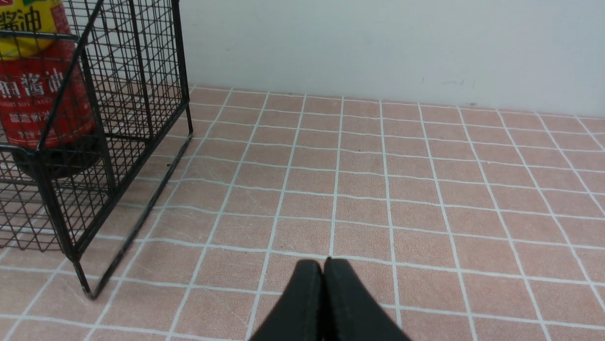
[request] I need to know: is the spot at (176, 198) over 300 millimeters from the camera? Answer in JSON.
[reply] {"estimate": true}
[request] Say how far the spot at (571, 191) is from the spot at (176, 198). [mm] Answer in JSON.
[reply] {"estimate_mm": 378}
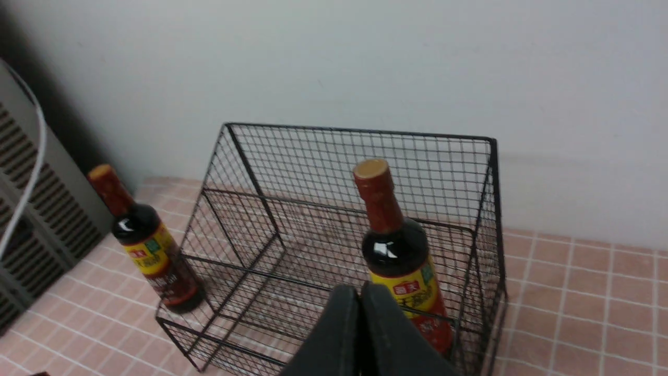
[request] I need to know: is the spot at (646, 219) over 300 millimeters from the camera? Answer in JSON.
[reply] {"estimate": true}
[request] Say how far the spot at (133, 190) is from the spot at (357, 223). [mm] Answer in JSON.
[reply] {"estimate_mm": 714}
